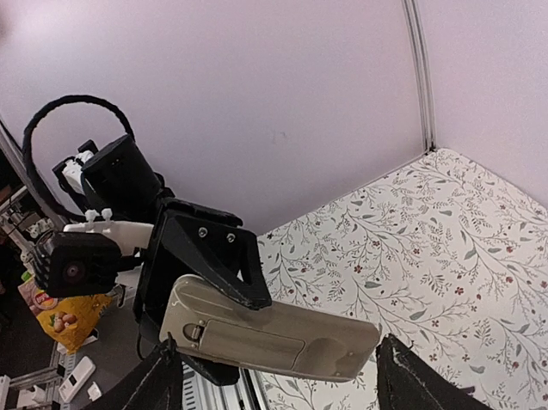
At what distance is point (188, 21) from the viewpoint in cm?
49.9

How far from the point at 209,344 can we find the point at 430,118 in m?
0.871

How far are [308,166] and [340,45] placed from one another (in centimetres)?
31.8

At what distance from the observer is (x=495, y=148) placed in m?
0.578

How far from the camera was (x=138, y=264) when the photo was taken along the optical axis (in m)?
0.190

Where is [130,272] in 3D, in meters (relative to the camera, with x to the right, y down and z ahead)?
(-0.104, 0.049, 0.191)

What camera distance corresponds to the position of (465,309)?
40.7cm

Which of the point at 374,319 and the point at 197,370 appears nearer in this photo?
the point at 197,370

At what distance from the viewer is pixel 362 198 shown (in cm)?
72.3

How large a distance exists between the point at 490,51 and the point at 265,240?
70.4 cm

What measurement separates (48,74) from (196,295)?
24.45 inches

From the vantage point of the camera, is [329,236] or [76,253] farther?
[329,236]

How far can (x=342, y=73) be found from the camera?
0.657 metres

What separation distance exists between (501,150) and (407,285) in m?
0.428

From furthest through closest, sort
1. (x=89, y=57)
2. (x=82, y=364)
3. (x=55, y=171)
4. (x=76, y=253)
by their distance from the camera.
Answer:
(x=82, y=364) > (x=89, y=57) > (x=55, y=171) > (x=76, y=253)

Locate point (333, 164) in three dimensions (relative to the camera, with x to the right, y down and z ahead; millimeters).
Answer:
(160, -109, 775)

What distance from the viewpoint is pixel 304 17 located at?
1.842 feet

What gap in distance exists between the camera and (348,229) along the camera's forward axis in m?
0.662

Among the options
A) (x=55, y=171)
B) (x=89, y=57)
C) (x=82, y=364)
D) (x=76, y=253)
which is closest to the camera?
(x=76, y=253)

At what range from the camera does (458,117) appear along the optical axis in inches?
26.07

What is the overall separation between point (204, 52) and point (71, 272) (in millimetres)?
541

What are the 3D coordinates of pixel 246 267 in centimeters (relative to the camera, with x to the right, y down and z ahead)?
(-1.7, 3.9, 17.8)

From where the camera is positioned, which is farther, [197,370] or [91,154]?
[91,154]
